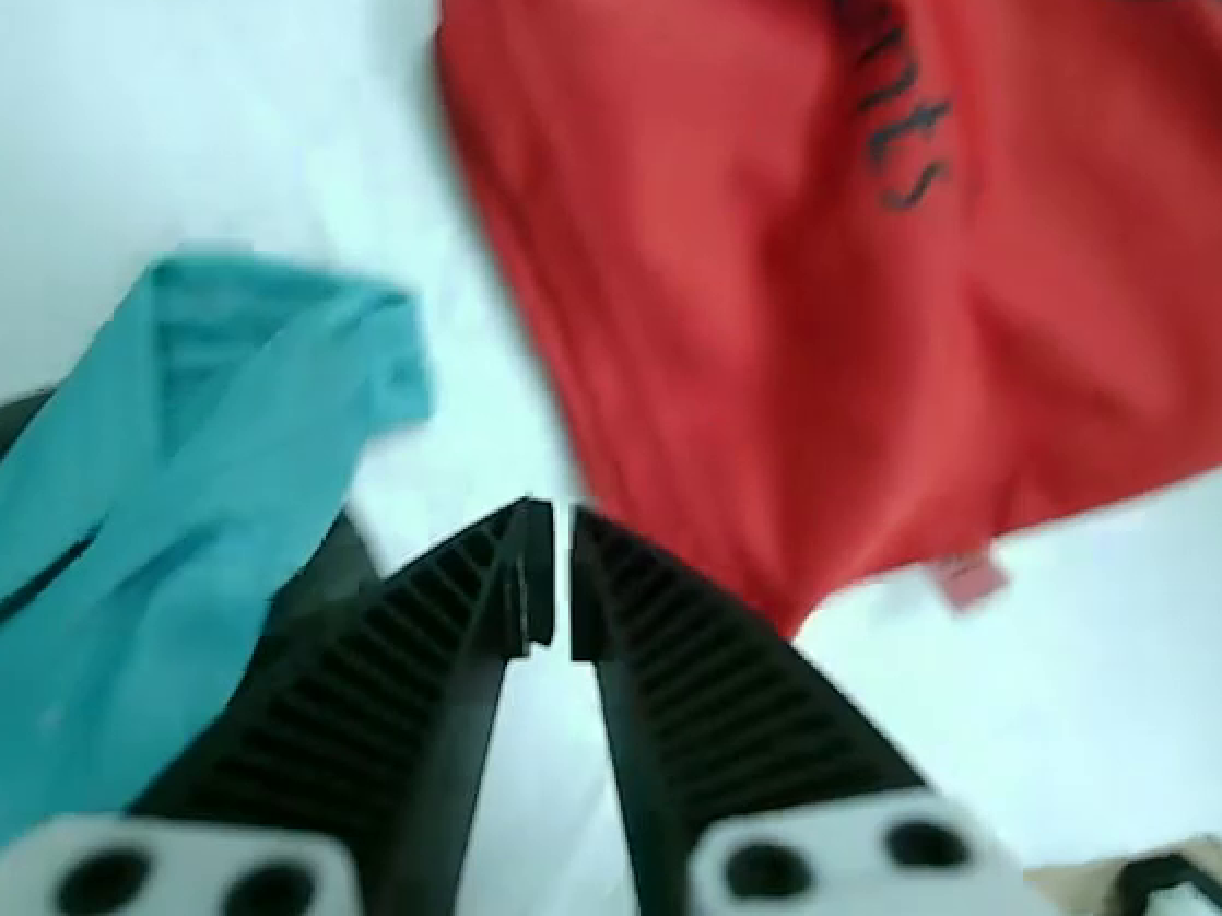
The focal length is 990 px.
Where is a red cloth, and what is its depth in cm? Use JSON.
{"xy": [893, 206], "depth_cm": 20.9}
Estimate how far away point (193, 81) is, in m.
0.201
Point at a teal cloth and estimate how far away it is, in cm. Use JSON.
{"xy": [197, 444], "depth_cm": 18.6}
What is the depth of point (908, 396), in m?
0.208
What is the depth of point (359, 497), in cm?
22.5
